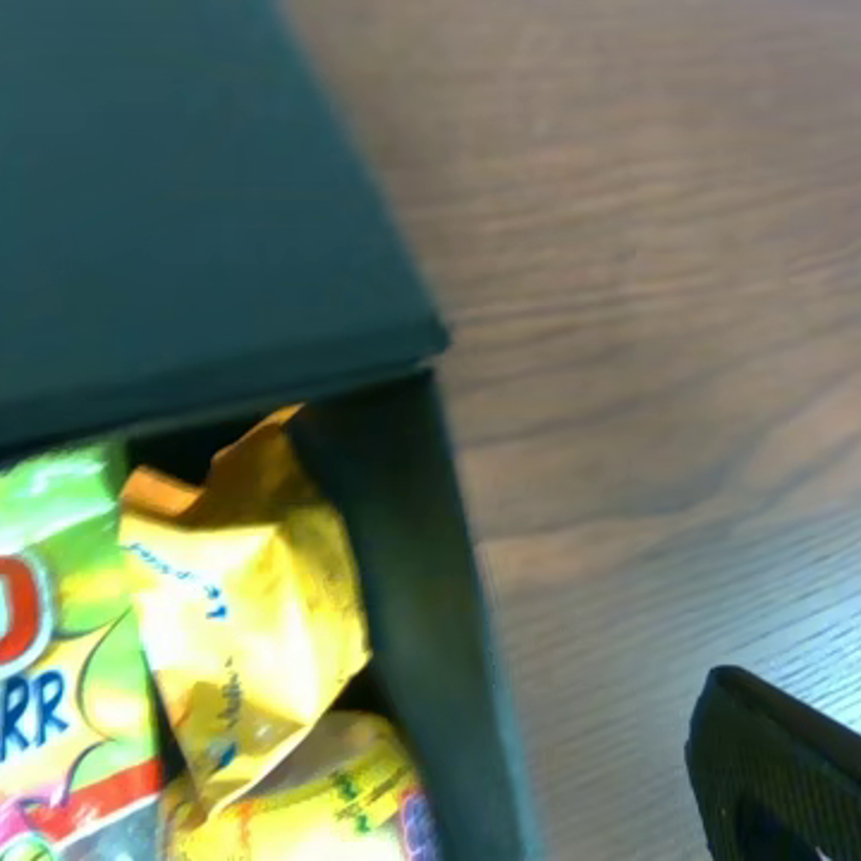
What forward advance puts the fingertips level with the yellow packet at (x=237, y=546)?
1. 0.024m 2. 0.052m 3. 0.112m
2
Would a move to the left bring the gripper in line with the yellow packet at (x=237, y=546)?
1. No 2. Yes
2
